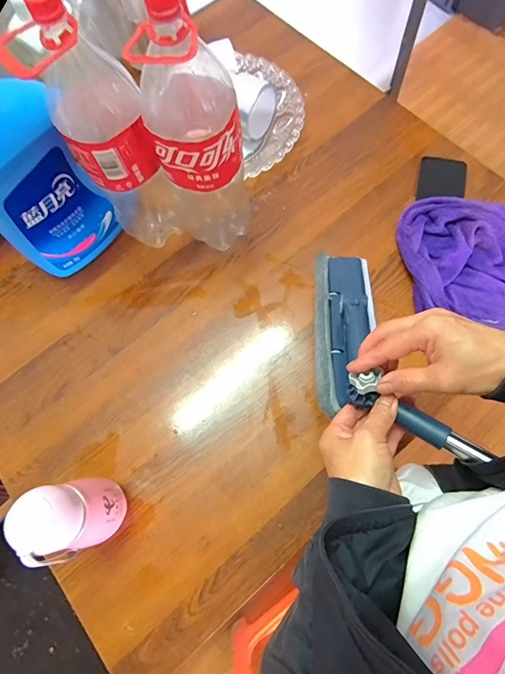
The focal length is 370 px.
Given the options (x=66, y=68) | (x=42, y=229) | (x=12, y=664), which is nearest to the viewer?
(x=66, y=68)

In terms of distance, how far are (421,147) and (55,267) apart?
0.650 meters

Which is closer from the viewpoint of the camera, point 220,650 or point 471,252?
point 471,252

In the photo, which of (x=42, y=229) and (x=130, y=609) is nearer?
(x=130, y=609)

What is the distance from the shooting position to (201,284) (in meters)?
0.605

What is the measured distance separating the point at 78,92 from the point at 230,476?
0.483m

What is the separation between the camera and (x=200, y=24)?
2.814 feet

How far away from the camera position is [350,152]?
0.676 metres

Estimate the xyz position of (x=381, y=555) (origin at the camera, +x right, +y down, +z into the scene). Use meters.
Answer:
(0.087, 0.147, 0.241)

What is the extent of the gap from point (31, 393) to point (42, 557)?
278 millimetres

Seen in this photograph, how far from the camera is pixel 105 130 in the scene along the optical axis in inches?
17.09

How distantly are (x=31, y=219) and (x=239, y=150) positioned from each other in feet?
0.955

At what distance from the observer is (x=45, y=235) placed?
54.4 centimetres

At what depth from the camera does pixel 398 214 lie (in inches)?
24.46

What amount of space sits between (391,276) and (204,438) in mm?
378

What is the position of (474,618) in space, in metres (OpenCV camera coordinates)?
(0.101, 0.128, 0.162)

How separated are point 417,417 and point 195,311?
14.55 inches

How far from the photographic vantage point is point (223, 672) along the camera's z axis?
42.29 inches

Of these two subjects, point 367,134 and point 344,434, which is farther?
point 367,134

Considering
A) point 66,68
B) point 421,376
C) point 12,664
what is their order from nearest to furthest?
point 421,376
point 66,68
point 12,664

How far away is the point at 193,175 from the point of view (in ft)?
1.506

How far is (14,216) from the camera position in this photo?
0.498 m

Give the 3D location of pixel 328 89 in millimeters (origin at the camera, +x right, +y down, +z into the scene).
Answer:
(143, -462, 707)
